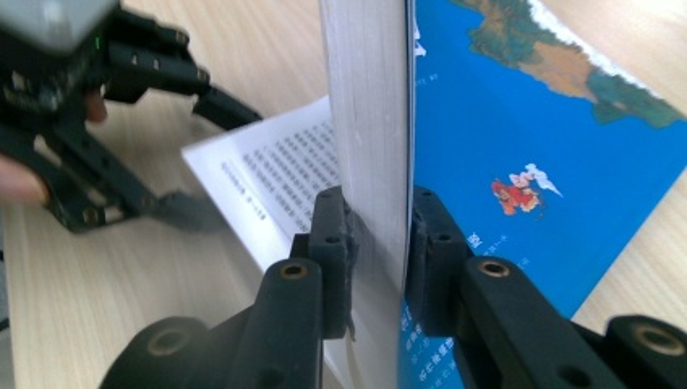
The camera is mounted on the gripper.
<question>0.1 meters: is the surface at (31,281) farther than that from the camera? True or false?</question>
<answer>True</answer>
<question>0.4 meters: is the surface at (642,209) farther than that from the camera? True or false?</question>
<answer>False</answer>
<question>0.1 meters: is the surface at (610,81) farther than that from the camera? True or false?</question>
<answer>True</answer>
